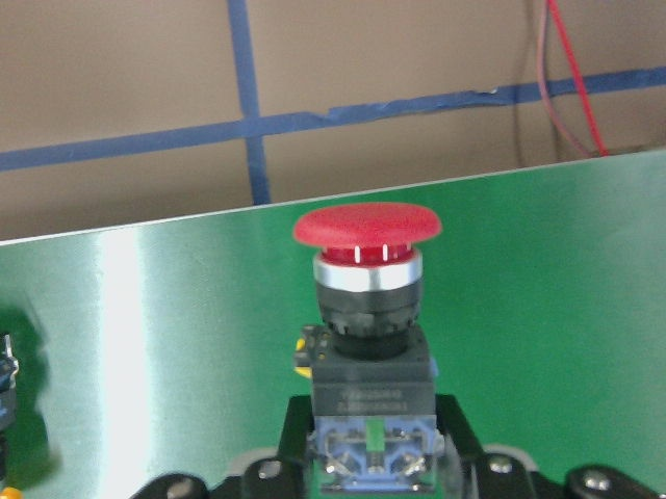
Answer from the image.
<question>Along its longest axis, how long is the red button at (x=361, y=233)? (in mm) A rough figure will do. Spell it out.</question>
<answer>Forty-two millimetres.</answer>
